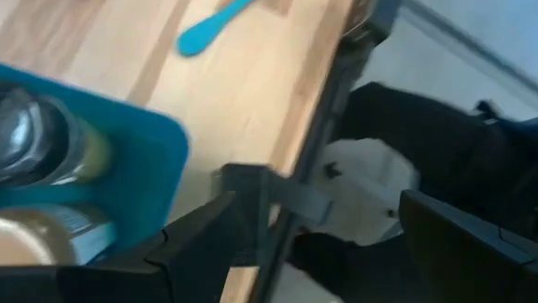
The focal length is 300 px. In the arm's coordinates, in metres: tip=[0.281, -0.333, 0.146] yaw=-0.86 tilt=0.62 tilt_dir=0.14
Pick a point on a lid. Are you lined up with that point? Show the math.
Lid: at (21, 249)
Spot straight below the gripper: (270, 204)
Gap right in the picture ≈ -0.104 m
Gap up in the picture ≈ -0.016 m
Picture right, in the arm's axes = (cos(yaw), sin(yaw)) = (cos(-0.86), sin(-0.86)) = (0.652, -0.758)
Picture up, in the arm's axes = (-sin(yaw), cos(yaw)) = (0.758, 0.652)
Move = gap right · picture right + gap up · picture up = -0.104 · (0.652, -0.758) + (-0.016) · (0.758, 0.652) = (-0.080, 0.068) m
Goal = tip + move = (0.281, -0.333) + (-0.080, 0.068) = (0.201, -0.265) m
Length of the move = √((-0.080)² + 0.068²) = 0.105 m
Lined up (within 0.02 m)? 0.105 ≥ 0.02, so no
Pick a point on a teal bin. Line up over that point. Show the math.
Teal bin: at (134, 192)
Spot straight below the gripper: (270, 204)
Gap right in the picture ≈ -0.083 m
Gap up in the picture ≈ 0.009 m
Picture right, in the arm's axes = (cos(yaw), sin(yaw)) = (cos(-0.86), sin(-0.86)) = (0.652, -0.758)
Picture up, in the arm's axes = (-sin(yaw), cos(yaw)) = (0.758, 0.652)
Move = gap right · picture right + gap up · picture up = -0.083 · (0.652, -0.758) + 0.009 · (0.758, 0.652) = (-0.047, 0.069) m
Goal = tip + move = (0.281, -0.333) + (-0.047, 0.069) = (0.234, -0.264) m
Length of the move = √((-0.047)² + 0.069²) = 0.083 m
Lined up before the move (within 0.02 m)? 0.083 ≥ 0.02, so no
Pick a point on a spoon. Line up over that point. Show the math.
Spoon: at (198, 36)
Spot straight below the gripper: (270, 204)
Gap right in the picture ≈ -0.043 m
Gap up in the picture ≈ 0.136 m
Picture right, in the arm's axes = (cos(yaw), sin(yaw)) = (cos(-0.86), sin(-0.86)) = (0.652, -0.758)
Picture up, in the arm's axes = (-sin(yaw), cos(yaw)) = (0.758, 0.652)
Move = gap right · picture right + gap up · picture up = -0.043 · (0.652, -0.758) + 0.136 · (0.758, 0.652) = (0.075, 0.121) m
Goal = tip + move = (0.281, -0.333) + (0.075, 0.121) = (0.356, -0.212) m
Length of the move = √(0.075² + 0.121²) = 0.142 m
Lined up before the move (within 0.02 m)? 0.142 ≥ 0.02, so no
